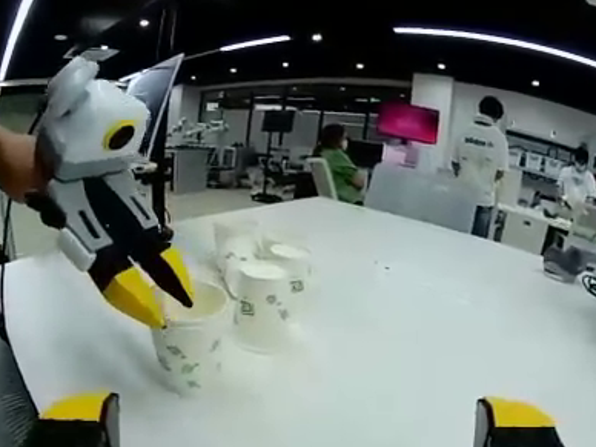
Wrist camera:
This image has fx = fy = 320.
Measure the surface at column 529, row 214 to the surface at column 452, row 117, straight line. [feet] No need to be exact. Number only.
9
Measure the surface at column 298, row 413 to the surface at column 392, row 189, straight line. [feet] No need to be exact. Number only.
4
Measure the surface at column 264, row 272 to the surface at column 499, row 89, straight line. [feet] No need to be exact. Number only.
18
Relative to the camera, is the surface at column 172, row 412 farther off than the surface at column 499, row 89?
No
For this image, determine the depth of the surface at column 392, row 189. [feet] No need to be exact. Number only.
4
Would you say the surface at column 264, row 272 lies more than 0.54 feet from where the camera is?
Yes
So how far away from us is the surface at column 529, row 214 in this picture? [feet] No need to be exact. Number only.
7
